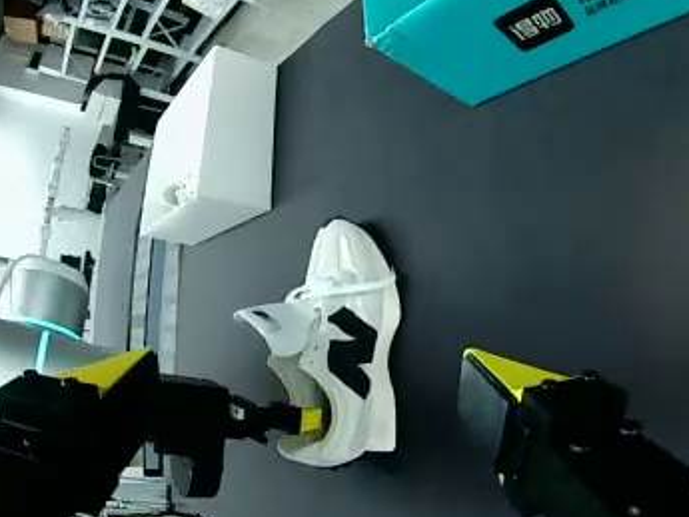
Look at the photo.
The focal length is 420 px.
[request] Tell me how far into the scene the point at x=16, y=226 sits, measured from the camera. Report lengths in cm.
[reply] 329.8 cm
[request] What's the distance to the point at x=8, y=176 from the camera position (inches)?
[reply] 128.9 in
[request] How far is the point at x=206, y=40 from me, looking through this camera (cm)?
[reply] 371.1 cm
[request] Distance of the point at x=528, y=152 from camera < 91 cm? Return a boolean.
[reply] True
